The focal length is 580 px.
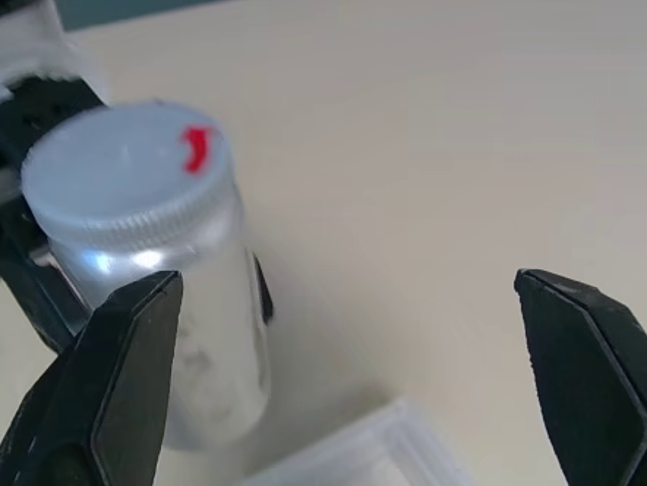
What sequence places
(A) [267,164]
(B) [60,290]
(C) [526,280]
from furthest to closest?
(A) [267,164] > (B) [60,290] > (C) [526,280]

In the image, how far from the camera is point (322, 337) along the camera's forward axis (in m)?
0.37

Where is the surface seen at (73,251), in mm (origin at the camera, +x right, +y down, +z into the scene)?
(-60, 2, 135)

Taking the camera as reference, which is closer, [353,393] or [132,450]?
[132,450]

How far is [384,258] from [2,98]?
0.28m

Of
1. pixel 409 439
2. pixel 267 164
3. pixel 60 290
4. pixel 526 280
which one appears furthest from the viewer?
pixel 267 164

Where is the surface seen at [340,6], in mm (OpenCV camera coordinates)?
(21, -314, 770)

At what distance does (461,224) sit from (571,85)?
0.27 meters

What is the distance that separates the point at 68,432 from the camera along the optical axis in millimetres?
74

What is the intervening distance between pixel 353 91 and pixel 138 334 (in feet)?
1.76

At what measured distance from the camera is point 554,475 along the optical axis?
1.000ft

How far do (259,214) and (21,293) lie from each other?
28.2 centimetres

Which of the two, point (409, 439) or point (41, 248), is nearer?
point (41, 248)

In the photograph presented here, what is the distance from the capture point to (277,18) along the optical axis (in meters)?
0.74

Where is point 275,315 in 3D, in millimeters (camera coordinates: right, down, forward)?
(-32, 48, 381)

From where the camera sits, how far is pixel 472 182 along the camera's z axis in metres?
0.49

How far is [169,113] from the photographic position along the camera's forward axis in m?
0.15

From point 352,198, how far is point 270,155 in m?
0.09

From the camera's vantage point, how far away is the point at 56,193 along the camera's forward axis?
0.432ft

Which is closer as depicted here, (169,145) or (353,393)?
(169,145)

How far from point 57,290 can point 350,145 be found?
1.248 ft

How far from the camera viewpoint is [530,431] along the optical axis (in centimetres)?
32.3

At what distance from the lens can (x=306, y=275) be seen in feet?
1.34
